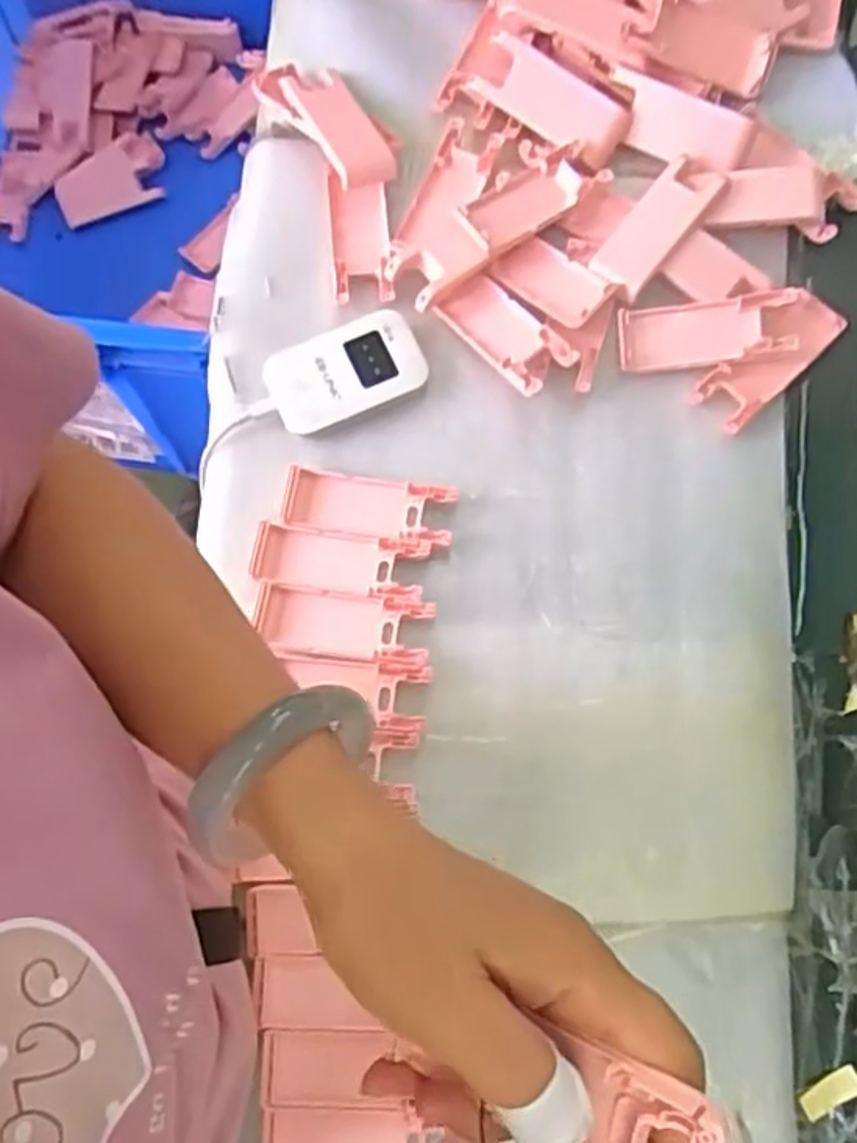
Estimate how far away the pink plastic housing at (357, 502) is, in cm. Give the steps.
Edges: (279, 509), (450, 532)
True span ≈ 10.4 cm
Apparent span = √((450 − 279)² + (532 − 509)²) = 173 px
Focal length ≈ 910 px
Depth = focal length × true span / apparent span = 910 × 10.4 / 173 = 54.7 cm
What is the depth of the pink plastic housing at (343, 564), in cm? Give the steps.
Edges: (249, 565), (417, 589)
True span ≈ 10.2 cm
Apparent span = √((417 − 249)² + (589 − 565)²) = 170 px
Depth = focal length × true span / apparent span = 910 × 10.2 / 170 = 54.6 cm
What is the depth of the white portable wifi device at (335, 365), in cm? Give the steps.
Edges: (270, 405), (417, 342)
True span ≈ 10.0 cm
Apparent span = √((417 − 270)² + (405 − 342)²) = 160 px
Depth = focal length × true span / apparent span = 910 × 10.0 / 160 = 56.9 cm
